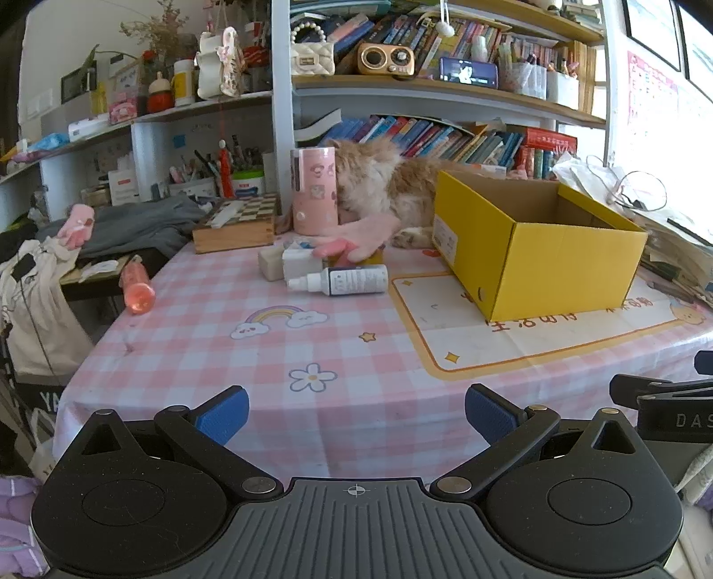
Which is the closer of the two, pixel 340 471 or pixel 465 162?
pixel 340 471

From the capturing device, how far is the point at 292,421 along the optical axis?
0.250m

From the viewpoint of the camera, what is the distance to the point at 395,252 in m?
0.526

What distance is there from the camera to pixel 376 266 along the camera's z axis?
39.7 centimetres

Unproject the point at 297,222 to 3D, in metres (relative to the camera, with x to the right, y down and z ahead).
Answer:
(-0.115, -0.158, 0.602)

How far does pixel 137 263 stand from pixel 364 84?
0.624m

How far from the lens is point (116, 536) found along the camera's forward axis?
36 millimetres

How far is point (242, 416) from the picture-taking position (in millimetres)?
118

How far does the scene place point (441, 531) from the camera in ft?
0.152

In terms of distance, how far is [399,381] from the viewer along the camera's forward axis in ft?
0.894

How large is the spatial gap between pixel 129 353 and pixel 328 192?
16.80 inches

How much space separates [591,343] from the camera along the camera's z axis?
0.303 m

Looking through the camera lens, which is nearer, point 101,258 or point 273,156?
point 101,258

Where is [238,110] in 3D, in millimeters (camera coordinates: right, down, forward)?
(-367, -604, 843)

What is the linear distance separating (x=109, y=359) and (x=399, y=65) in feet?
2.602

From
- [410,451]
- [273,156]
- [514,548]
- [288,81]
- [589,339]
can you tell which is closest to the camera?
[514,548]

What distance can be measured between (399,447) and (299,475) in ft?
0.322

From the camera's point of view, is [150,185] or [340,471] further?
[150,185]

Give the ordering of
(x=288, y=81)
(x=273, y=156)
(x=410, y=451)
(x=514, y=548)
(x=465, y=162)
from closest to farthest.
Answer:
(x=514, y=548) < (x=410, y=451) < (x=288, y=81) < (x=273, y=156) < (x=465, y=162)

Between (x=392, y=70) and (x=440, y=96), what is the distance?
186 millimetres

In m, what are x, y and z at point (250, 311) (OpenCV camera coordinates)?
(-0.125, 0.004, 0.371)

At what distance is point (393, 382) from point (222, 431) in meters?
0.186

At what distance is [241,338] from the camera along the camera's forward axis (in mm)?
323
